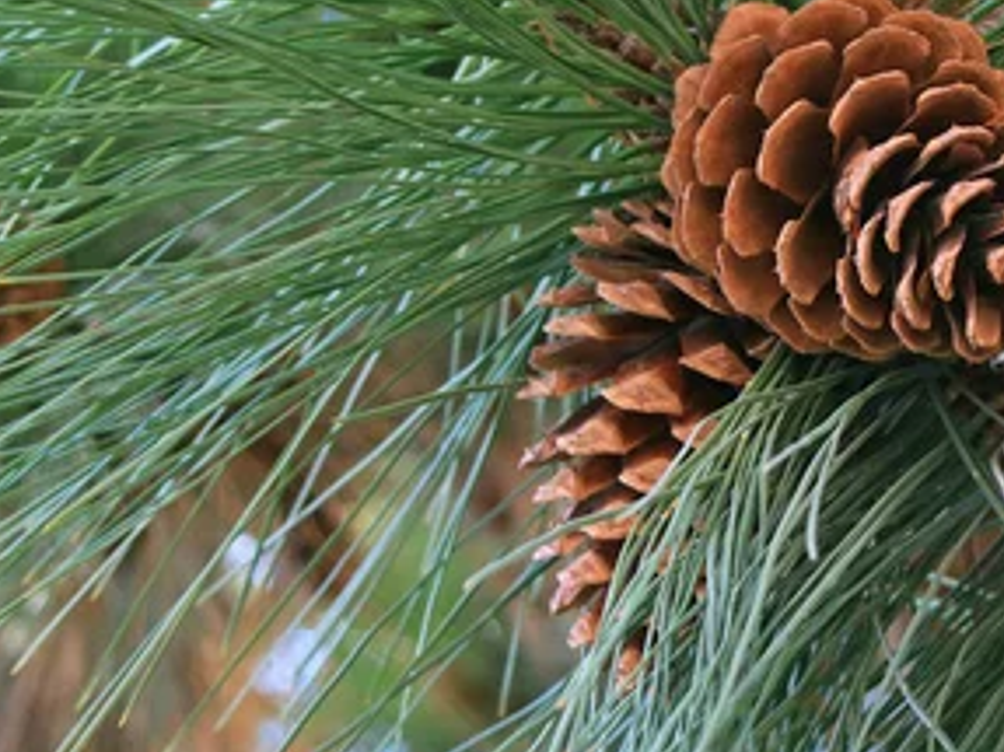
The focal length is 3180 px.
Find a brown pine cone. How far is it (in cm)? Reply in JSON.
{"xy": [631, 386], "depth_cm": 63.3}
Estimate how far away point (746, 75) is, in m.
0.626
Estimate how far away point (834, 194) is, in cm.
61.8
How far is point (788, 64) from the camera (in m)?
0.620
